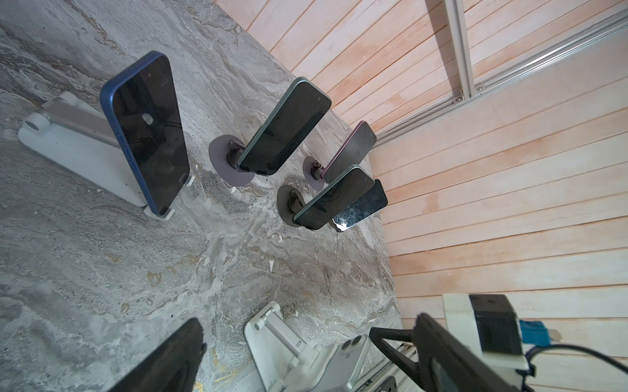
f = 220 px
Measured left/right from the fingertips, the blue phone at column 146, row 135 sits 13.3 cm to the left.
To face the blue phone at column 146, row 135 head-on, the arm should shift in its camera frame up.
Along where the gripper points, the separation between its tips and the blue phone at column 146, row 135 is 13.0 cm.
